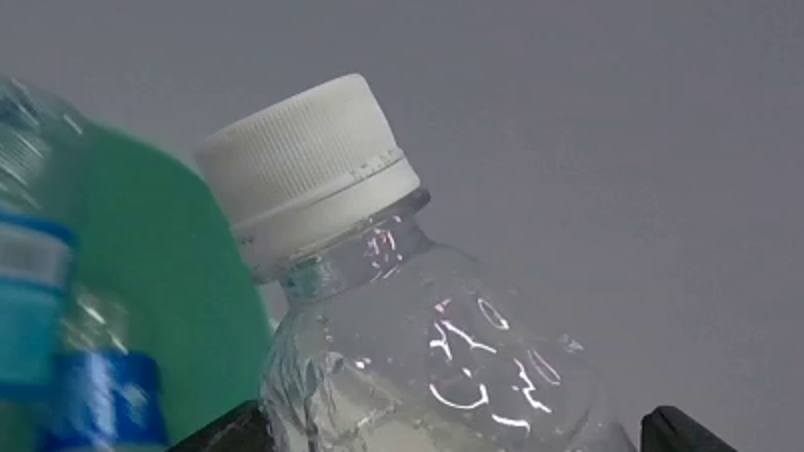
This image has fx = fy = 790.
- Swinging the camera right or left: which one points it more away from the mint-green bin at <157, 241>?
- right
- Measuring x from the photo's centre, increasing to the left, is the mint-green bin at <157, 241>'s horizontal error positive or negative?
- positive
